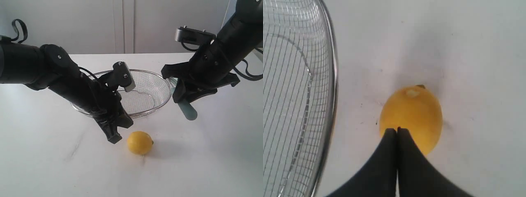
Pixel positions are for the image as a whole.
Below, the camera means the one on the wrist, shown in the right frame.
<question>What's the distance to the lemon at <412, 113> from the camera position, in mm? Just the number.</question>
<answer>160</answer>
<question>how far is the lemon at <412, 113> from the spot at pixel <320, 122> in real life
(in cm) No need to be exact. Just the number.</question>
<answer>11</answer>
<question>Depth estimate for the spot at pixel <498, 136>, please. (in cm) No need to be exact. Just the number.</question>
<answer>21</answer>
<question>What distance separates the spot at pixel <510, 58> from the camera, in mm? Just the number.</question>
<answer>237</answer>
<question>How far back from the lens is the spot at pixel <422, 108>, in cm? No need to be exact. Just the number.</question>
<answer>16</answer>
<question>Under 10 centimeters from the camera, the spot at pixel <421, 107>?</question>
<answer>No.</answer>
